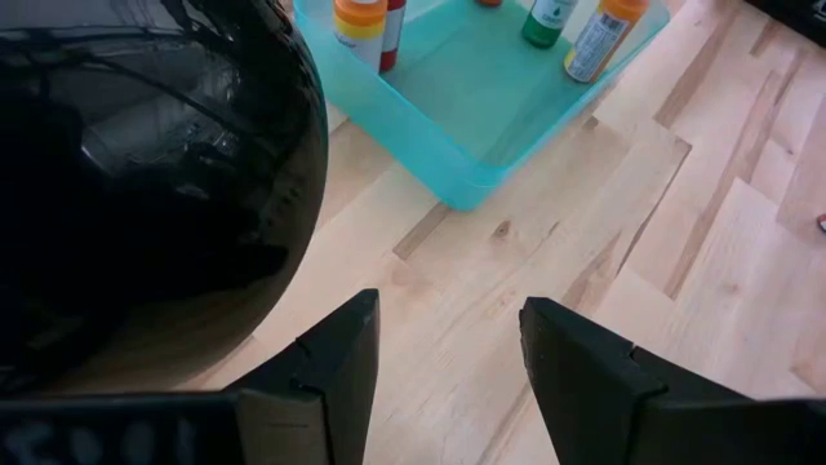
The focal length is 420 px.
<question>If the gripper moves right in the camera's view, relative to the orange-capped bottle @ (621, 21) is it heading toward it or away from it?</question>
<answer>Toward it</answer>
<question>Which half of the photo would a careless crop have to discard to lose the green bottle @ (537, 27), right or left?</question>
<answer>Right</answer>
